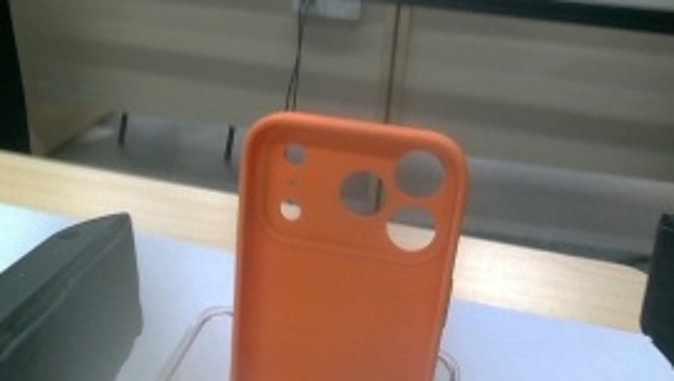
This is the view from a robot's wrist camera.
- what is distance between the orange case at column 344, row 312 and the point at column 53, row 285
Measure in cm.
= 13.5
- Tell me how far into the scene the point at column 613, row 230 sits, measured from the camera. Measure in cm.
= 163.5
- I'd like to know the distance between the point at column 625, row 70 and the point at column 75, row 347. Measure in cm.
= 145.9
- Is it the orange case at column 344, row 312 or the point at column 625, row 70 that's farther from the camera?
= point at column 625, row 70
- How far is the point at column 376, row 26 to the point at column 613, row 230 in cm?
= 95.5
